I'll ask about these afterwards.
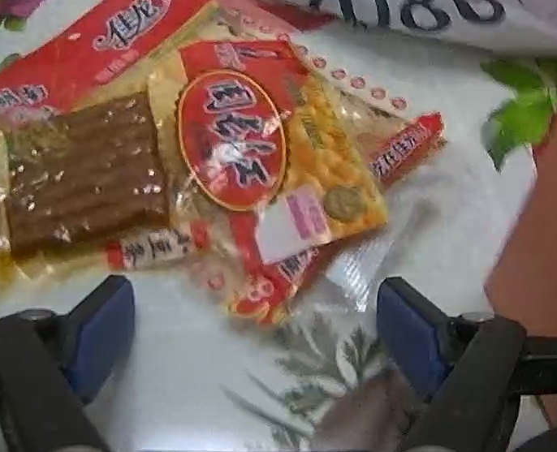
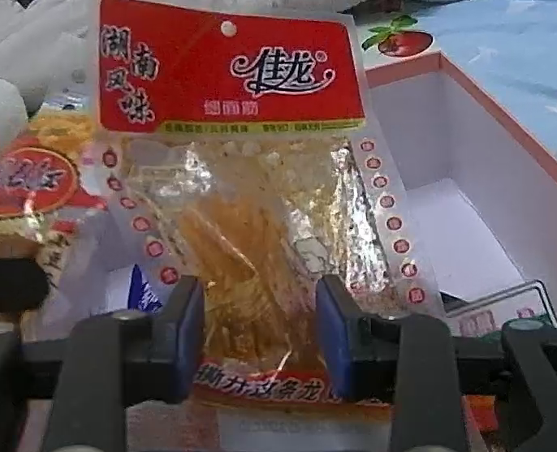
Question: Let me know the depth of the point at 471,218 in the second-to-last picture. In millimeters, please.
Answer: I'd estimate 207 millimetres.

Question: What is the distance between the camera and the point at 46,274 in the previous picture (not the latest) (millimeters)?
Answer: About 179 millimetres.

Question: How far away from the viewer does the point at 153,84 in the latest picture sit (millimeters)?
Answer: 167 millimetres, roughly.

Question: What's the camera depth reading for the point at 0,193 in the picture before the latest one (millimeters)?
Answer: Roughly 187 millimetres from the viewpoint.

